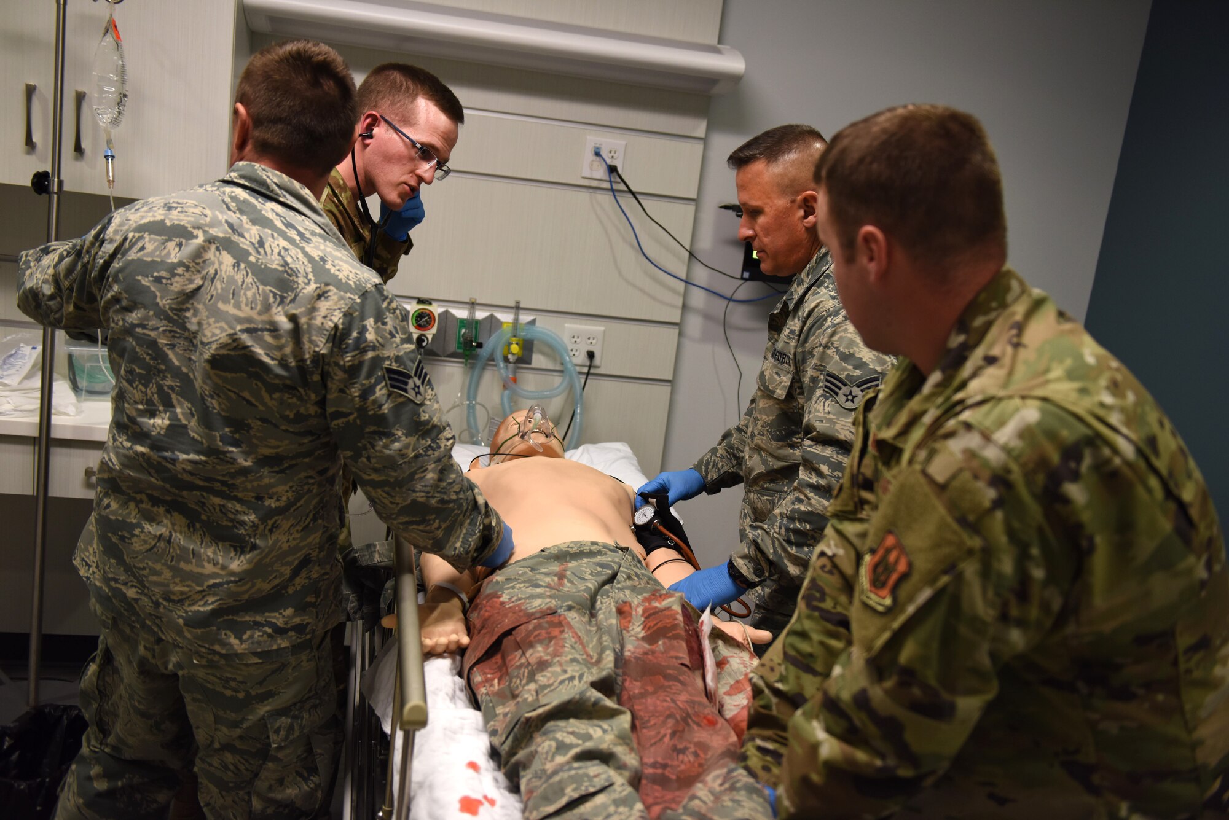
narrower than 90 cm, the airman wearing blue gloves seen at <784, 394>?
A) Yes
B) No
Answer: A
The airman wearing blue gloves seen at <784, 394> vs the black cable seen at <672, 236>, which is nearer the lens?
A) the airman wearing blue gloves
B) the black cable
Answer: A
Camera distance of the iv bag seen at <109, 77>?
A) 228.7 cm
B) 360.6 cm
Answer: A
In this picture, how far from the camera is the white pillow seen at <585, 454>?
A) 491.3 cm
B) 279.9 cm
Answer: B
